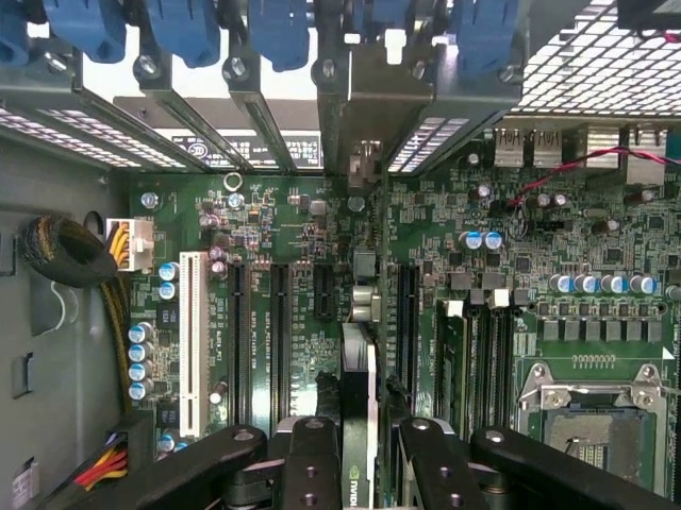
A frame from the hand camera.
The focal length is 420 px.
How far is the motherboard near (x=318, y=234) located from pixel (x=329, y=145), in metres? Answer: 0.062
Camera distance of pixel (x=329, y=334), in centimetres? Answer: 20.6
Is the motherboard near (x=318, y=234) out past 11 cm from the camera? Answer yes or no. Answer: yes
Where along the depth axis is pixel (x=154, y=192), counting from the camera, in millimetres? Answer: 203
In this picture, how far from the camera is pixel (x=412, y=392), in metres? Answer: 0.206
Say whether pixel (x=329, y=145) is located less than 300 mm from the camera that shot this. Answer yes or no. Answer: yes
